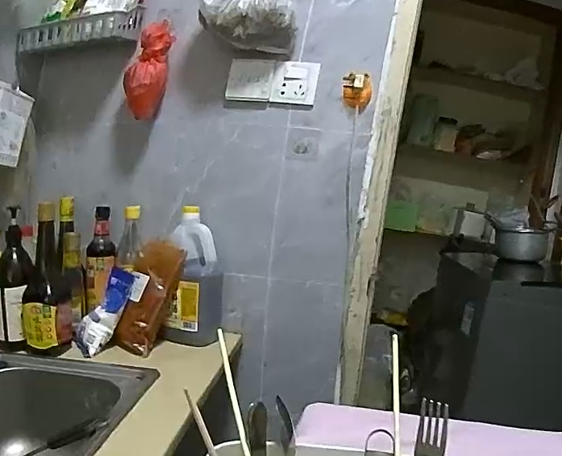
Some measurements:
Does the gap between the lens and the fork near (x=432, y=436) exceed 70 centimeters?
no
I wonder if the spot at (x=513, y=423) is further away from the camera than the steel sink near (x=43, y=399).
yes
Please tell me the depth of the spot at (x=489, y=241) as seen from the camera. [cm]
202.9 centimeters
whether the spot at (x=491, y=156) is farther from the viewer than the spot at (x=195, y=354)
yes
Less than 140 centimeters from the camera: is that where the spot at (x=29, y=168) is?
yes
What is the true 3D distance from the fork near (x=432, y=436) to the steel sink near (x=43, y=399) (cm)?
69.3 centimeters
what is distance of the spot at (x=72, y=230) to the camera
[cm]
95.8 centimeters
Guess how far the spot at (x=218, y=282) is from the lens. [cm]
91.8 centimeters
